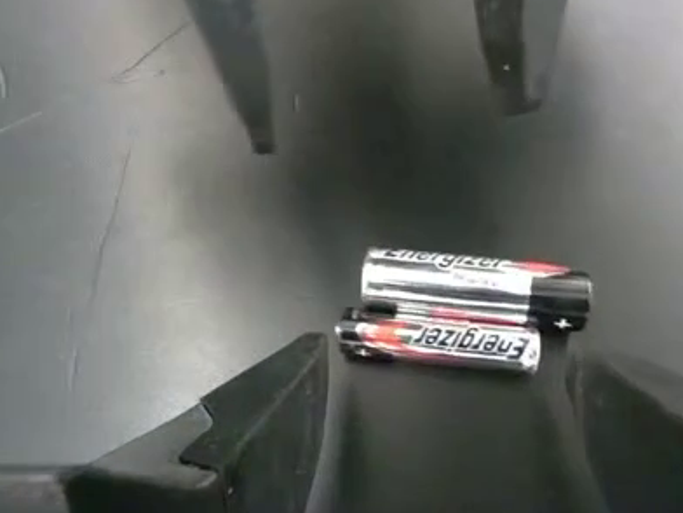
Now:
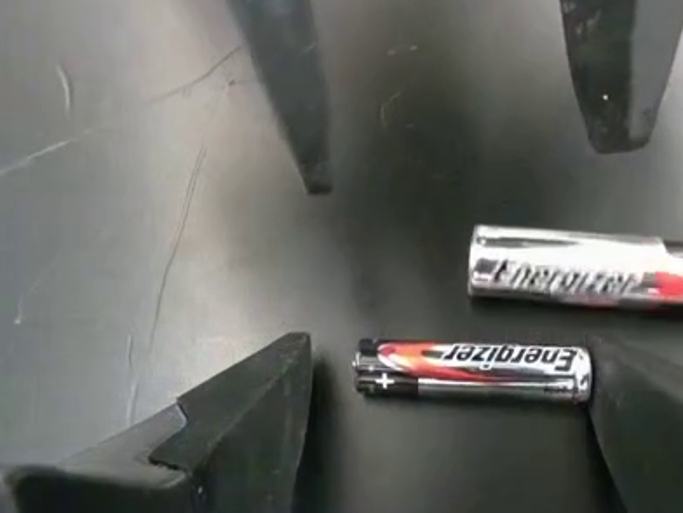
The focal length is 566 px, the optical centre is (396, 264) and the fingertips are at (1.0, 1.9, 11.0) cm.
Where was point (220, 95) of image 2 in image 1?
[151, 83]
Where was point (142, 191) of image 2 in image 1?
[79, 171]
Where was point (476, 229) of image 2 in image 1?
[368, 249]
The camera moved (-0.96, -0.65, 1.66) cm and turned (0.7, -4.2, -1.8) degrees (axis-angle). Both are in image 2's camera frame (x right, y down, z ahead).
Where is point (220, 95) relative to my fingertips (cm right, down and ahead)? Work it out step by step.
Match in image 1: (151, 83)
Lens distortion: small, but the parallax is too slight for a reliable depth
Estimated depth ≈ 13.7 cm
Right of the camera = (x − centre x) × depth / focal length = (220 − 396) × 13.7 / 566 = -4.3 cm
Down from the camera = (y − centre y) × depth / focal length = (95 − 264) × 13.7 / 566 = -4.1 cm
Offset = (right, down, depth) − fingertips = (-4.3, -4.1, 13.7) − (1.0, 1.9, 11.0) = (-5.3, -6.0, 2.7) cm
Would closing now pinch that exact spot? no
